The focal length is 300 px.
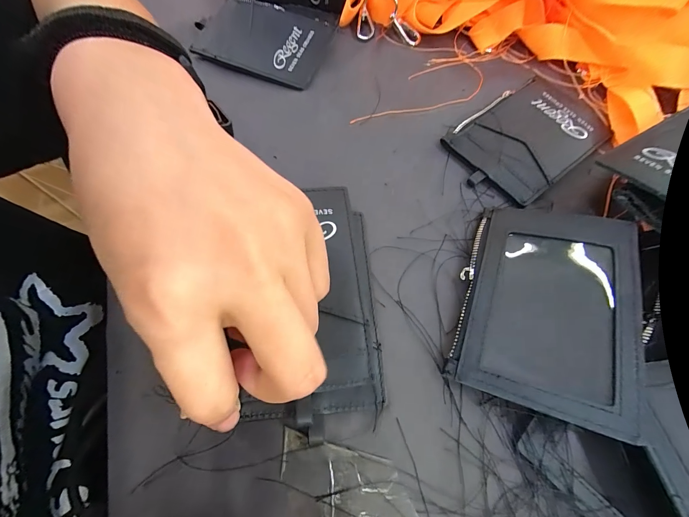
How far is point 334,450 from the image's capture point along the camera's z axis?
0.132 meters

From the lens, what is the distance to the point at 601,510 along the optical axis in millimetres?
123

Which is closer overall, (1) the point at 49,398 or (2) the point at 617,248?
(2) the point at 617,248

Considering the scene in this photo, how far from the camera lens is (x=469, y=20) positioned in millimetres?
255

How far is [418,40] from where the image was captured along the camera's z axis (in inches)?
10.61

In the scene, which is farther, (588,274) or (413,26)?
(413,26)

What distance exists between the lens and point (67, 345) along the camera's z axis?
0.263 meters

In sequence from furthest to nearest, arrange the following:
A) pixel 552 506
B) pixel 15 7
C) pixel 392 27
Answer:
pixel 392 27 > pixel 15 7 > pixel 552 506

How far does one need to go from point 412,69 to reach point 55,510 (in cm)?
41.6

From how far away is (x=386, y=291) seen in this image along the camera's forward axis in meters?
0.166

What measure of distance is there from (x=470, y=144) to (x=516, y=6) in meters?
0.166

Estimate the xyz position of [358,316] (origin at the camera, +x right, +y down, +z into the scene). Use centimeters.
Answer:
(0.7, 2.8, 14.5)

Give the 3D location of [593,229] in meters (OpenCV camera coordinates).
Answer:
(0.134, -0.015, 0.159)

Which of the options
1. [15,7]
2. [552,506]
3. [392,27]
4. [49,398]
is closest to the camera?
[552,506]

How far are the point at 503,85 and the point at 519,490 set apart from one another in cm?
26.7

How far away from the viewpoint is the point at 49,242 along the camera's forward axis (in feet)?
0.866

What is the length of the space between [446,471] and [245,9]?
0.375 metres

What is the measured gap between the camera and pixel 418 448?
0.440ft

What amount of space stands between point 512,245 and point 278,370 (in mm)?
148

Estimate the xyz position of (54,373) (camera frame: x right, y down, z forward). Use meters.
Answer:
(-0.238, 0.094, 0.243)

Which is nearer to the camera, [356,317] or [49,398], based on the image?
[356,317]

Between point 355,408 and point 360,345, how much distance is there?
0.028 metres

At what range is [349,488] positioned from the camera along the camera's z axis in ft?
0.414
